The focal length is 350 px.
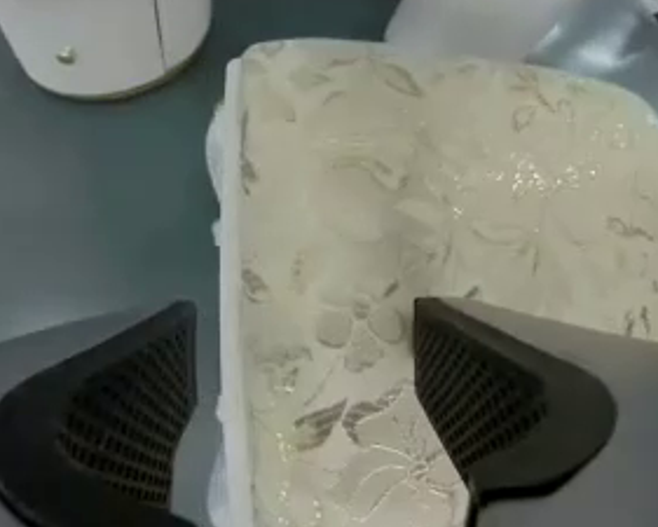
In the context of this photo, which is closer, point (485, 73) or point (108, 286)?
point (485, 73)

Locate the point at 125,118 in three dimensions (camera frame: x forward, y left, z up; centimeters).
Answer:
(49.9, 34.3, 22.1)

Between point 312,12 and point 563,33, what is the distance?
114.4cm

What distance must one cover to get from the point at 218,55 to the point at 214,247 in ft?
1.227

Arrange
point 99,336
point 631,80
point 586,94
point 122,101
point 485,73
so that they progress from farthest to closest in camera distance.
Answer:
point 631,80 > point 122,101 > point 586,94 > point 485,73 > point 99,336

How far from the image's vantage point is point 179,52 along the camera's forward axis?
48.7 cm

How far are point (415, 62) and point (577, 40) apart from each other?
1592mm

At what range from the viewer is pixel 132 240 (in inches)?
19.00

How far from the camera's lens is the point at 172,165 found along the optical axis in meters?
0.514

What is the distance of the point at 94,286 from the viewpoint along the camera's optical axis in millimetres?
460

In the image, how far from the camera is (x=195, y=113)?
1.767 feet

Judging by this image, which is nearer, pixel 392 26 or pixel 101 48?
pixel 101 48

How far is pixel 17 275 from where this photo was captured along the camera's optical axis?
1.397 ft

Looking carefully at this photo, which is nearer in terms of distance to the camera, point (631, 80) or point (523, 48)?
point (523, 48)

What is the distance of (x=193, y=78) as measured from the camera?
0.547 m

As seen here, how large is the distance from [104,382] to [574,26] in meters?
1.843

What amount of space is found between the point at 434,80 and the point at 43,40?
1.670ft

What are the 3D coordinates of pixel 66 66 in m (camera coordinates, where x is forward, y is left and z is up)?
(0.382, 0.390, 0.258)

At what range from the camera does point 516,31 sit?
0.477m

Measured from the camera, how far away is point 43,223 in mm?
445

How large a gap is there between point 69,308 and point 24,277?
0.270 feet

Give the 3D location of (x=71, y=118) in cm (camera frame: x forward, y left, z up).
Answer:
(47.2, 43.5, 21.2)

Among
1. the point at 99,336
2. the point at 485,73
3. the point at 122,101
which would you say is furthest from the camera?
the point at 122,101
